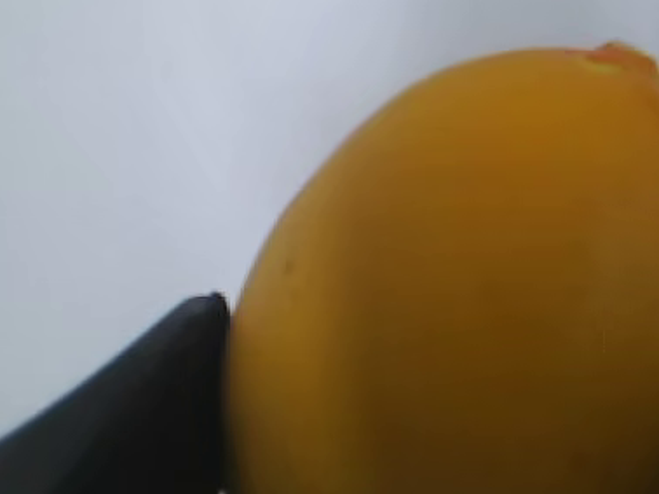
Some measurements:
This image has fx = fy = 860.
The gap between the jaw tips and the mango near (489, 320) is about 0.036 metres.
